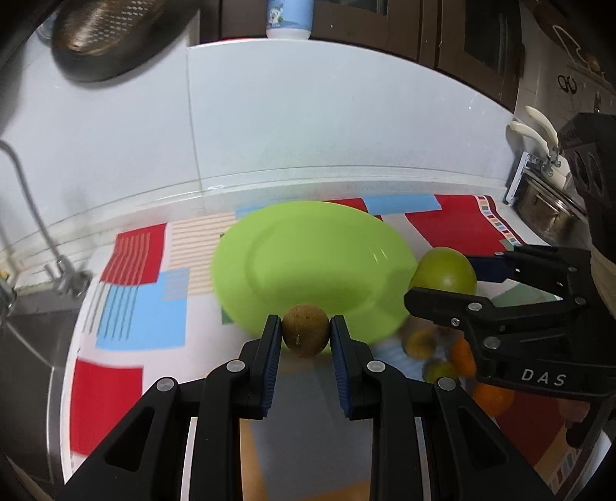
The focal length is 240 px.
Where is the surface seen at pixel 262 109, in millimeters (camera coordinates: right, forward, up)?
(-53, 245, 188)

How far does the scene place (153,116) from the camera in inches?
8.07

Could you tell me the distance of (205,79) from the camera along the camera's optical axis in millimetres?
197

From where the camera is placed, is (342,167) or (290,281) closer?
(290,281)

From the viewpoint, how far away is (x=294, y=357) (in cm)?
18.1

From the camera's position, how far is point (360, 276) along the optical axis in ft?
0.80

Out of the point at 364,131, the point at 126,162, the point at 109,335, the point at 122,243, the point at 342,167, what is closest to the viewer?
the point at 109,335

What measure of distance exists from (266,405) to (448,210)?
1.390 ft

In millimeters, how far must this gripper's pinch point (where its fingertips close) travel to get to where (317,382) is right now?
69

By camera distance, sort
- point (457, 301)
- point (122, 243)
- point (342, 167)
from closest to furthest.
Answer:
point (457, 301), point (122, 243), point (342, 167)

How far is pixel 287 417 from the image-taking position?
0.14 meters

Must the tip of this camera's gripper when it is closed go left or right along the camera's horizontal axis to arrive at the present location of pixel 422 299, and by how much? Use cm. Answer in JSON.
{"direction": "right", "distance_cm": 6.5}

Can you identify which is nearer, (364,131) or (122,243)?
(122,243)

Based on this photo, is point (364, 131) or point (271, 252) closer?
point (271, 252)

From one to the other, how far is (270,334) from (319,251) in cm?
17.9

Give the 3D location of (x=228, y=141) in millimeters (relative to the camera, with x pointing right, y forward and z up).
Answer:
(-98, 263, 153)

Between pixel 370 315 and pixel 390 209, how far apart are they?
0.690 feet

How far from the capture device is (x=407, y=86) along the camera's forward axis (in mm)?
254

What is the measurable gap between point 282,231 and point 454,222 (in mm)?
288

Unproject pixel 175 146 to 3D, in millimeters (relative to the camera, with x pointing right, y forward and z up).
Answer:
(-165, 243, 147)

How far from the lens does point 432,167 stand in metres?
0.37

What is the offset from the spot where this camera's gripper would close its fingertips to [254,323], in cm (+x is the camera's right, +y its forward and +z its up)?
(-4.1, 5.4, -1.5)

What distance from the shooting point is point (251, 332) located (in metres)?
0.18

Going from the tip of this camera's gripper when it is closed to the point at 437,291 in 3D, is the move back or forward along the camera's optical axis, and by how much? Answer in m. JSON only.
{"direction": "back", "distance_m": 0.018}

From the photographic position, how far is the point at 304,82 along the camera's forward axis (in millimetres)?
232

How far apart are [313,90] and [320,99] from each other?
0.01 metres

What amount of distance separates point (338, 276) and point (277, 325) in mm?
145
